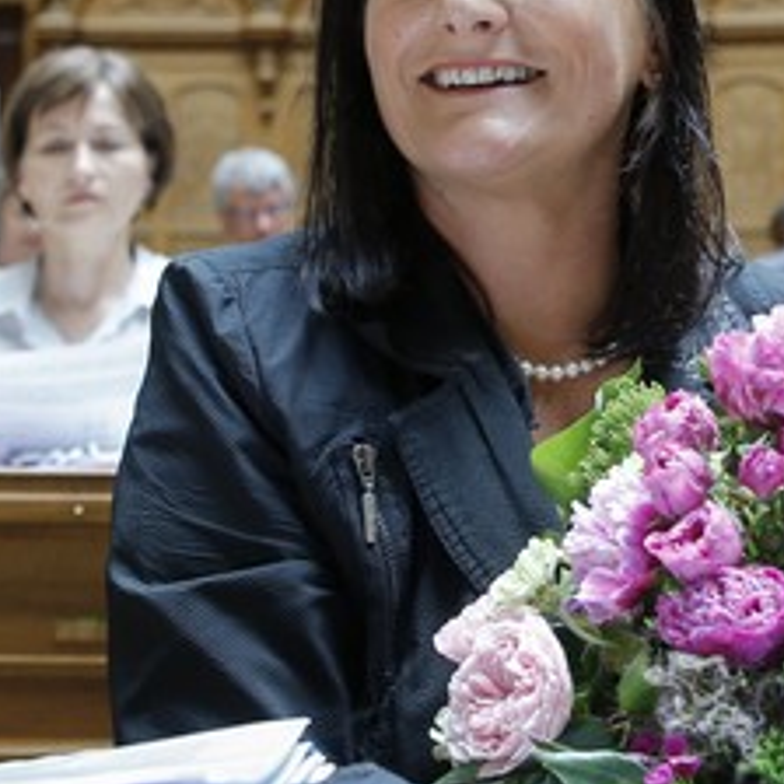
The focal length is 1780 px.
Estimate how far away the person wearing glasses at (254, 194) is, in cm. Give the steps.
Edges: (253, 146), (253, 241)
Physical size ≈ 28.3 cm
Apparent size = 241 − 146 = 95 px
Distance from the camera = focal length × physical size ÷ apparent size = 1780 × 28.3 ÷ 95 = 530.3 cm
